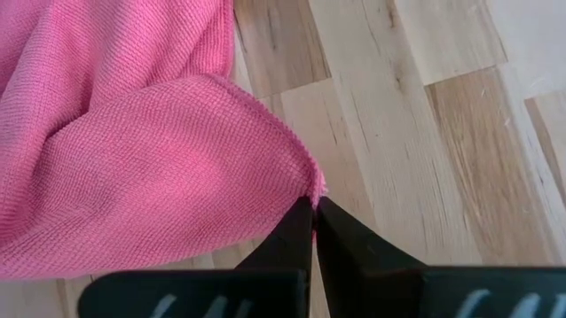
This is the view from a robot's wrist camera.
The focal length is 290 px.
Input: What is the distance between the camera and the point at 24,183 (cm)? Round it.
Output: 14 cm
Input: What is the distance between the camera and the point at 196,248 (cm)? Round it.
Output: 15 cm
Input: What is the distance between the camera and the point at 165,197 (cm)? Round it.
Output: 14 cm
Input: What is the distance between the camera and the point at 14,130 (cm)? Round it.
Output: 14 cm
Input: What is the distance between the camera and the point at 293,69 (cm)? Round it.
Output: 16 cm
